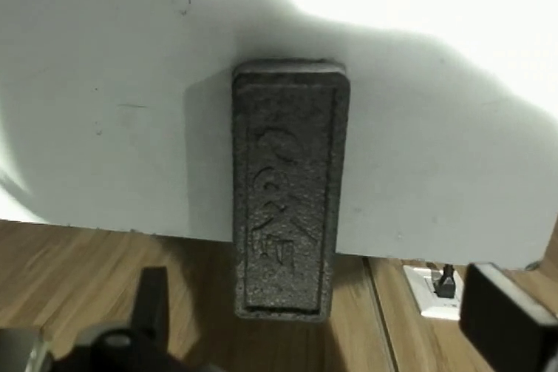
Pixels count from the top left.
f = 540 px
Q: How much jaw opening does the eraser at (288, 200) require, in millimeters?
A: 48
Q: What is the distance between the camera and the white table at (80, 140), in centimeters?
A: 28.2
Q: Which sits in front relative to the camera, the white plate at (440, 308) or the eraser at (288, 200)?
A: eraser
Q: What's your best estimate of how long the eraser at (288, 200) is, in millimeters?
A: 123
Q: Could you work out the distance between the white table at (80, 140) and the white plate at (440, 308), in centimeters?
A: 64.2
